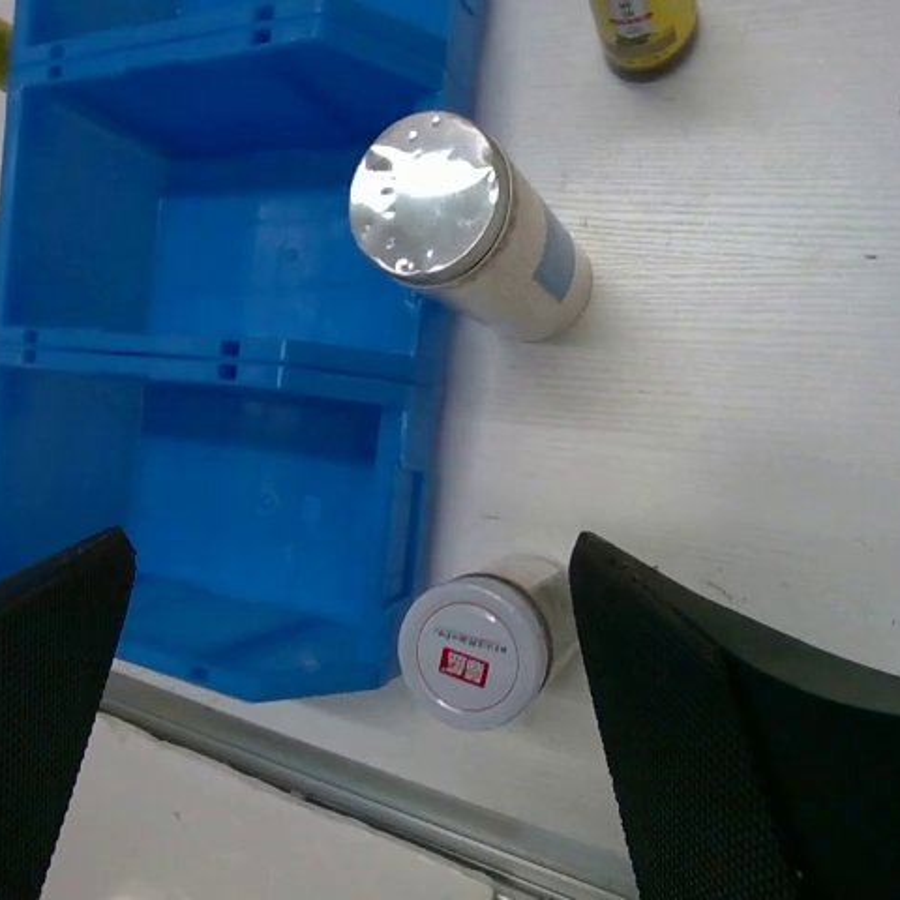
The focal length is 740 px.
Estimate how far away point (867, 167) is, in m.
0.318
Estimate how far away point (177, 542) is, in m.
0.490
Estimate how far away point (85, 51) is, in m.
0.379
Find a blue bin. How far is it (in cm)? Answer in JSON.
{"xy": [270, 492], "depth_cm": 45.7}
